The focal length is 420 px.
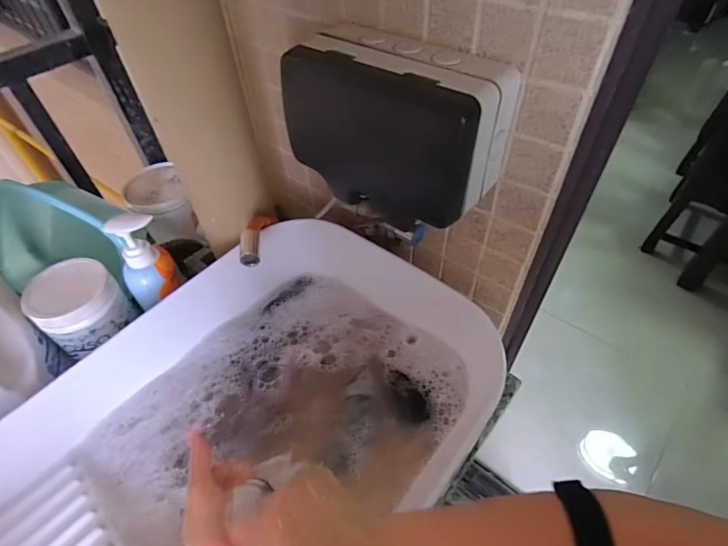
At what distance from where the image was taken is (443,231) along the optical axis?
20.87 inches

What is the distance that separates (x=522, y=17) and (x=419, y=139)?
11.6 cm

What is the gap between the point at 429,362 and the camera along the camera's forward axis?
53.4 centimetres

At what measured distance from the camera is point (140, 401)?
0.516 meters

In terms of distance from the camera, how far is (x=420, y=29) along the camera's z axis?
38.2cm

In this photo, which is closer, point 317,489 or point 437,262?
point 317,489

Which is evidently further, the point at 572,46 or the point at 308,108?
the point at 308,108

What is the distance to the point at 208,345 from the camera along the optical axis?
0.565 m

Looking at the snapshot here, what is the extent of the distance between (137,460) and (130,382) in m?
0.096

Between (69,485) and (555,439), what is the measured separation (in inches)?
68.87

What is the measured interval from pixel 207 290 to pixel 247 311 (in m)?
0.066

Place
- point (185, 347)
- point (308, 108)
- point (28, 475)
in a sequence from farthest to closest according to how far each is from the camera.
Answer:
point (185, 347) > point (28, 475) > point (308, 108)

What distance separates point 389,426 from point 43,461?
1.260 feet

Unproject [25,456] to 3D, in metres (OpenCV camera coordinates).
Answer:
(-0.360, 0.195, 0.445)

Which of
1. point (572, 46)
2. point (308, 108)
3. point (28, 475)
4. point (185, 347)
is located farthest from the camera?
point (185, 347)

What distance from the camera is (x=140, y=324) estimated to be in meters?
0.523

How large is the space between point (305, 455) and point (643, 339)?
1.961 metres

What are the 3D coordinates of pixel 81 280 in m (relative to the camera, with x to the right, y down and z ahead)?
(-0.342, 0.009, 0.505)

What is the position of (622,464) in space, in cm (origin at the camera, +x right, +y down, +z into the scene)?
(140.6, 104.3, 227.7)

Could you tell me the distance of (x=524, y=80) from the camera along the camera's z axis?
0.347 meters

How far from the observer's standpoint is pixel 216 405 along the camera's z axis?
51.8 cm

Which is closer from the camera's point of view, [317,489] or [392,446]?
[317,489]

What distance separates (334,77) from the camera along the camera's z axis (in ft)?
1.231
